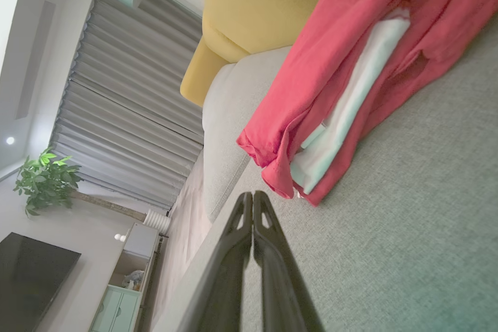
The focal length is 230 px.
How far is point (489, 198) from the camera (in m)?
0.105
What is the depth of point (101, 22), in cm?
287.4
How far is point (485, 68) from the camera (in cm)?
12.6
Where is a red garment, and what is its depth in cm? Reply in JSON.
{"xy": [450, 14], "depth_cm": 13.1}
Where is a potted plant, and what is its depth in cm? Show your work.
Location: (49, 179)
Endpoints: (41, 154), (53, 204)
Apparent size = √((53 - 41)² + (204 - 154)²) = 51 px
Physical size ≈ 65.6 cm
Distance = focal length × physical size / apparent size = 230 × 65.6 / 51 = 295.8 cm
